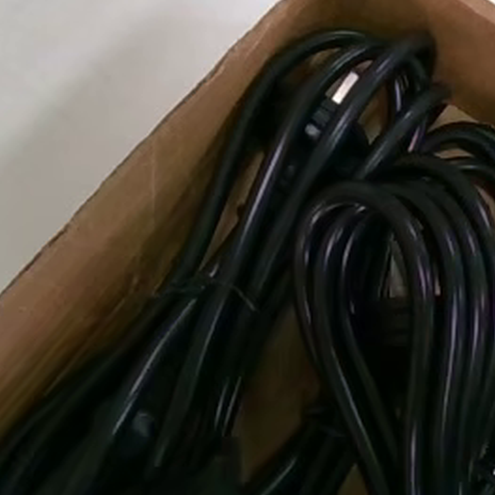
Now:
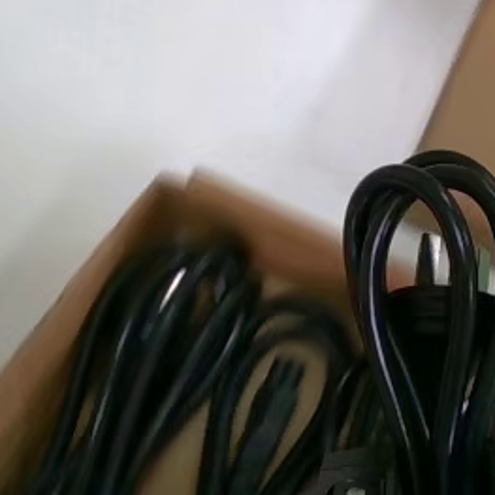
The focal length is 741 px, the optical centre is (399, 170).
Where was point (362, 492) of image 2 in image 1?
on the gripper
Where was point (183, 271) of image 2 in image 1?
[362, 67]
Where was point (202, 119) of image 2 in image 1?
out of view
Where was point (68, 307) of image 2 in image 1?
[224, 83]
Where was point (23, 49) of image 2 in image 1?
out of view
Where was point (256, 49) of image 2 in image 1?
out of view
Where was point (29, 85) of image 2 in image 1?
out of view
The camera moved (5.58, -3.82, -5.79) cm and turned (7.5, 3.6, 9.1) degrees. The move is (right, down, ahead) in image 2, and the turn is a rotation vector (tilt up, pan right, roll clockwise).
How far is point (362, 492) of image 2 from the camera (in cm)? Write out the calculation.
Same point in image 1: it moves with the camera, so can't triangulate
Depth ≈ 11.6 cm
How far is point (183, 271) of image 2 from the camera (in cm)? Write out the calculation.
Same point in image 1: (362, 67)
Lens distortion: small
With the camera's turn undone = (362, 67) rotated by (-7.5, -3.6, -9.1) degrees = (308, 175)
Shift in x = 308 − 183 = 125 px
Pixels from centre = 308 − 399 = -91 px
Depth = (focal length × move right − pixels from centre × move ahead) ÷ shift = (741 × 5.58 − (-91) × (-5.79)) ÷ 125 = (4134.78 − 526.89) ÷ 125 = 3607.89 ÷ 125 = 28.9 cm
